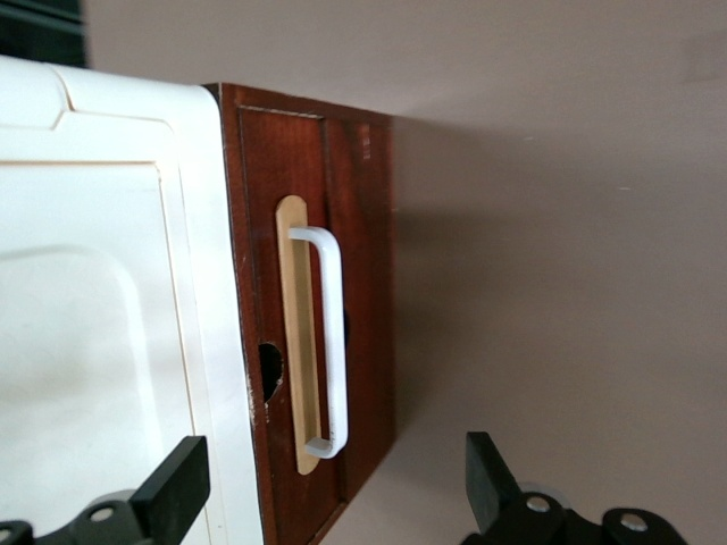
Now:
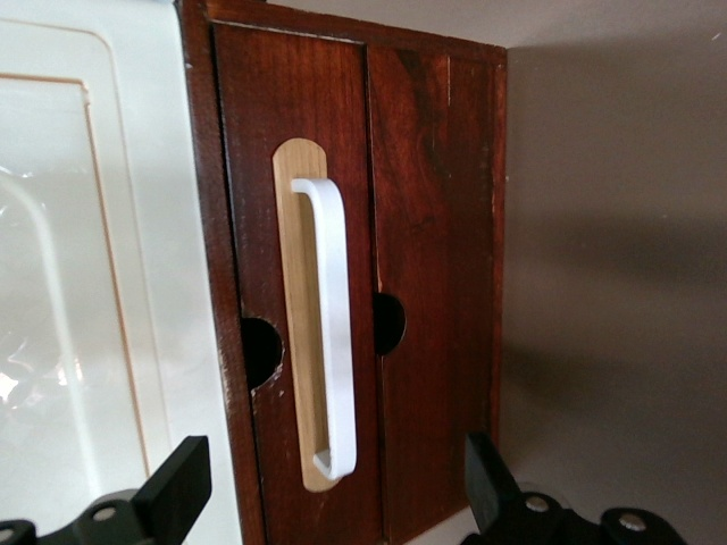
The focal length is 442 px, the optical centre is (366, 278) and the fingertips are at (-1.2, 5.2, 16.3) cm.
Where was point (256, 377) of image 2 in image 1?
[267, 392]
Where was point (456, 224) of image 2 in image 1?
[373, 248]
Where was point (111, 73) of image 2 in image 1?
[176, 153]
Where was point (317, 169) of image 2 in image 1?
[302, 218]
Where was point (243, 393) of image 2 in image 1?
[262, 407]
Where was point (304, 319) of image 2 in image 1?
[297, 338]
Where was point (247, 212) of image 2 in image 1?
[260, 258]
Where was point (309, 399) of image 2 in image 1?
[301, 401]
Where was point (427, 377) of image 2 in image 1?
[362, 367]
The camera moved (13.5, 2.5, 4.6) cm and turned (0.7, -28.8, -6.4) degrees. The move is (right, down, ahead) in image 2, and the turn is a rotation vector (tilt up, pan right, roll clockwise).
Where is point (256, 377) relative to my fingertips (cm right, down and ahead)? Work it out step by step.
Same point in image 1: (267, 392)
Lens distortion: small
With the camera's turn undone = (267, 392) rotated by (-0.7, 28.8, 6.4) degrees = (481, 400)
Disparity in x = 481 − 256 = 225 px
Pixels from centre = 481 − 366 = 115 px
Depth = (focal length × move right − pixels from centre × move ahead) ÷ disparity = (442 × 13.5 − 115 × 4.6) ÷ 225 = (5967 − 529) ÷ 225 = 5438 ÷ 225 = 24.2 cm
Right of the camera = (x − centre x) × depth ÷ focal length = (256 − 366) × 24.2 ÷ 442 = -6.0 cm
Down from the camera = (y − centre y) × depth ÷ focal length = (377 − 278) × 24.2 ÷ 442 = 5.4 cm
From the fingertips = (right, down, depth) − fingertips = (-6.0, 5.4, 24.2) − (-1.2, 5.2, 16.3) = (-4.8, 0.2, 7.9) cm
Between the fingers? no
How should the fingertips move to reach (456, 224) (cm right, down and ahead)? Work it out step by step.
Same point in image 1: (373, 248)
Lens distortion: small
With the camera's turn undone = (373, 248) rotated by (-0.7, 28.8, 6.4) degrees = (621, 264)
Disparity in x = 621 − 456 = 165 px
Pixels from centre = 621 − 366 = 255 px
Depth = (focal length × move right − pixels from centre × move ahead) ÷ disparity = (442 × 13.5 − 255 × 4.6) ÷ 165 = (5967 − 1173) ÷ 165 = 4794 ÷ 165 = 29.1 cm
Right of the camera = (x − centre x) × depth ÷ focal length = (456 − 366) × 29.1 ÷ 442 = 5.9 cm
Down from the camera = (y − centre y) × depth ÷ focal length = (224 − 278) × 29.1 ÷ 442 = -3.6 cm
From the fingertips = (right, down, depth) − fingertips = (5.9, -3.6, 29.1) − (-1.2, 5.2, 16.3) = (7.1, -8.8, 12.8) cm
Between the fingers? no
